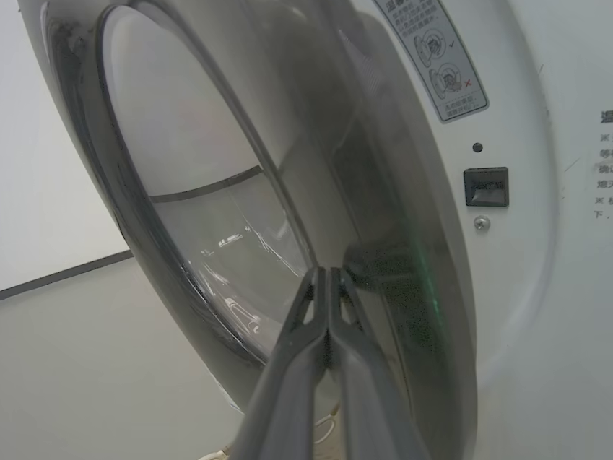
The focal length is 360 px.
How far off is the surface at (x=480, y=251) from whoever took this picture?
18.8 cm
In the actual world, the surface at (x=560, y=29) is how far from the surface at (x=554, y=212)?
7.2 cm
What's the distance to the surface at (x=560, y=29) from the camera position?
11.3 cm
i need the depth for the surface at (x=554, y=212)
14.5 cm
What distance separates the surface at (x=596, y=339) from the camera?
15.4 cm
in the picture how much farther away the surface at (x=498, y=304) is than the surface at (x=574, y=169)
6.5 cm
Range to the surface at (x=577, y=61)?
11.3 cm
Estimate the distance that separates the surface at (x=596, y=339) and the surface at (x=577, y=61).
12.1 cm
